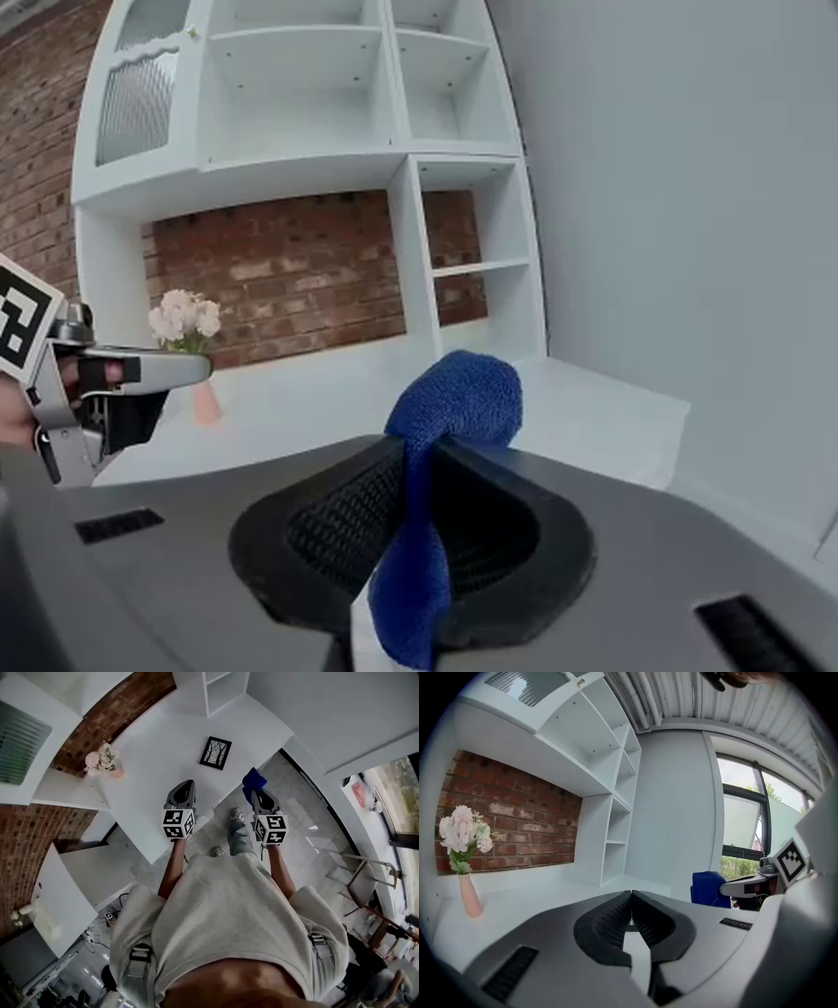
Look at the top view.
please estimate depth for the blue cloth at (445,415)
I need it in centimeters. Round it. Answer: ~11 centimeters
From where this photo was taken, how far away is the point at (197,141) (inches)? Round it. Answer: ~14 inches
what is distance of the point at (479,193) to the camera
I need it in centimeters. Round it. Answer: ~73 centimeters
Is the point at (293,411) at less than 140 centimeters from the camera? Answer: Yes
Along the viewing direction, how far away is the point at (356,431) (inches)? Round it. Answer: ~19 inches
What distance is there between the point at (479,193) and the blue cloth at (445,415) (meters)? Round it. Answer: ~0.78 meters
